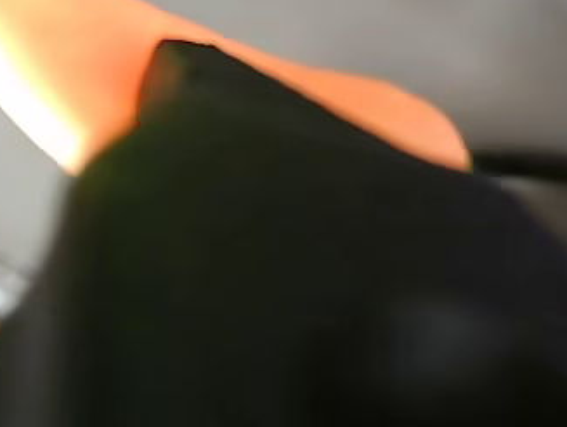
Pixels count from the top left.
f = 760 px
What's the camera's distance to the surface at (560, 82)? That's 18.0 cm.
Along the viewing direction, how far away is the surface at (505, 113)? The depth is 19.8 cm.
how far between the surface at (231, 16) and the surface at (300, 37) About 2.0 cm.
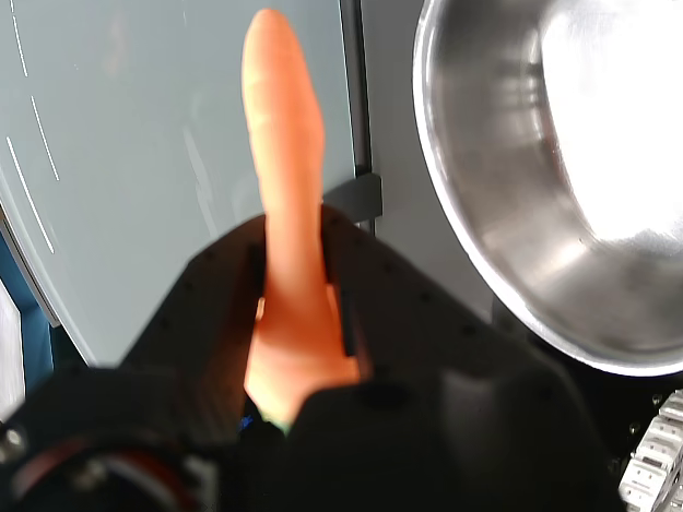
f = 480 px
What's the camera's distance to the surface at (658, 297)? That's 21.8 cm.
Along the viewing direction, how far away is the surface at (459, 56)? The depth is 23.9 cm.
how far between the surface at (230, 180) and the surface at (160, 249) About 10.0 cm.
